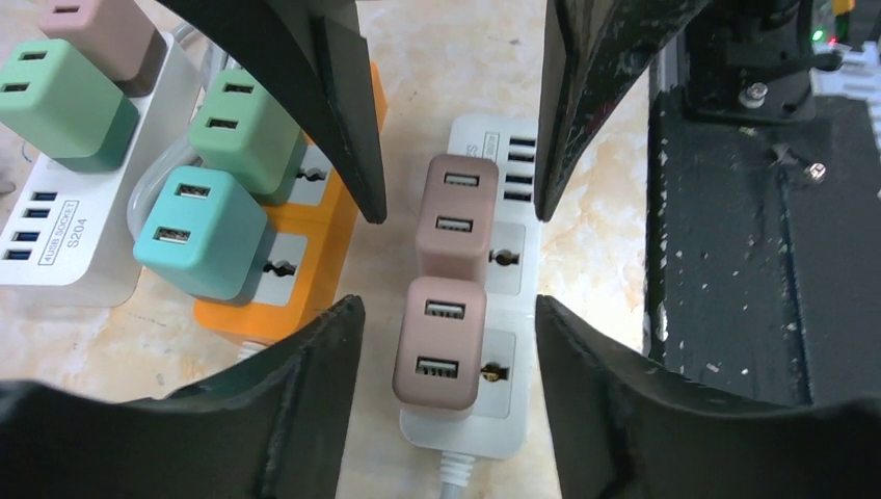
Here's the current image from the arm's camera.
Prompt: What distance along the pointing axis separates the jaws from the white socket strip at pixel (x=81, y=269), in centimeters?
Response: 4.0

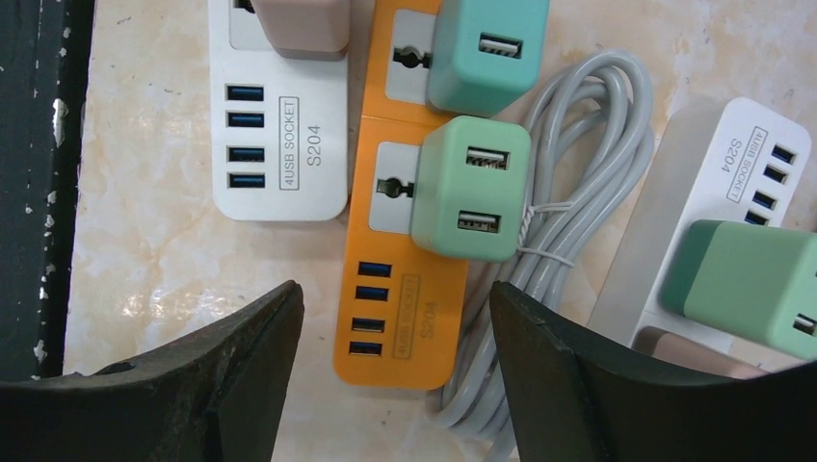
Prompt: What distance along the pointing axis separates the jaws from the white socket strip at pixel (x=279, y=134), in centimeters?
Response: 4.4

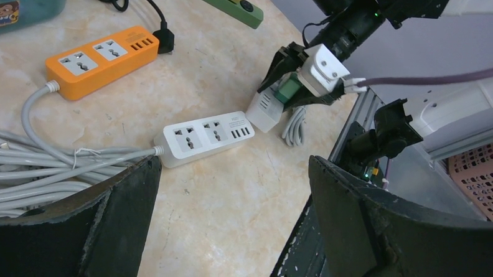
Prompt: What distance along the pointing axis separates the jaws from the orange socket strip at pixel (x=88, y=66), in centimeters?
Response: 19.4

